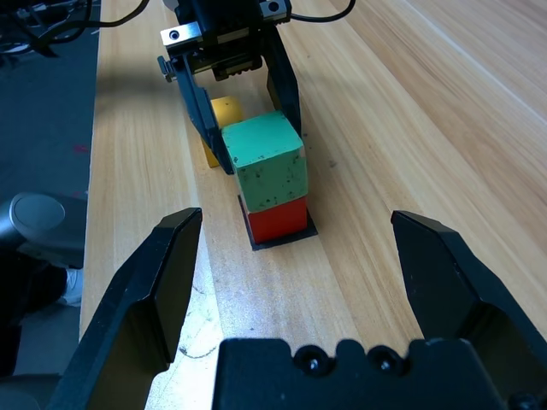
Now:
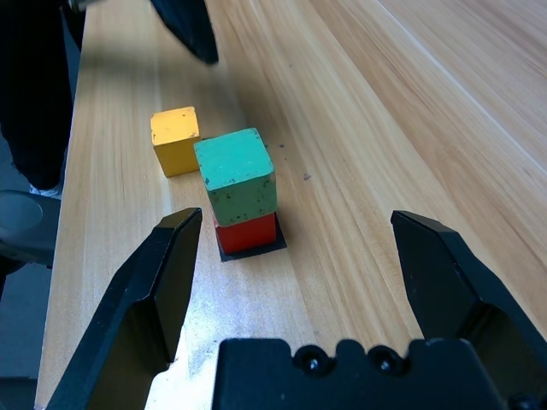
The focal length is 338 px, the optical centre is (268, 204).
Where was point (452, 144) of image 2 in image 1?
[480, 127]
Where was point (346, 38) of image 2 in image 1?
[363, 26]
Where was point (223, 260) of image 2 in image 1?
[254, 249]
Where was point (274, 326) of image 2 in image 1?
[311, 313]
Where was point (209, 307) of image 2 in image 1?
[244, 296]
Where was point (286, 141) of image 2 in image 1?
[310, 130]
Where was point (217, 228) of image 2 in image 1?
[248, 214]
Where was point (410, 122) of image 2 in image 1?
[435, 107]
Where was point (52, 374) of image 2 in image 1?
hidden
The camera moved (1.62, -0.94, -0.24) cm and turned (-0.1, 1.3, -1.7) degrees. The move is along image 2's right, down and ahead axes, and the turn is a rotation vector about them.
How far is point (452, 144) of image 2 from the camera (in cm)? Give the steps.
Same point in image 1: (480, 127)
Lens distortion: small
Without the rotation = (480, 127) rotated by (0.1, -1.3, 1.7) degrees = (472, 134)
Parallax in x = 472 - 452 = 20 px
Pixels from centre = 472 - 268 = 204 px
Depth = (focal length · move right - pixels from centre · move ahead) / parallax = (338 · 1.62 - 204 · (-0.24)) / 20 = (547.56 - (-48.96)) / 20 = 596.52 / 20 = 29.8 cm
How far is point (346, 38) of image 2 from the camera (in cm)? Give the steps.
Same point in image 1: (363, 26)
Lens distortion: small
Without the rotation = (363, 26) rotated by (0.1, -1.3, 1.7) degrees = (360, 29)
Parallax in x = 360 - 346 = 14 px
Pixels from centre = 360 - 268 = 92 px
Depth = (focal length · move right - pixels from centre · move ahead) / parallax = (338 · 1.62 - 92 · (-0.24)) / 14 = (547.56 - (-22.08)) / 14 = 569.64 / 14 = 40.7 cm
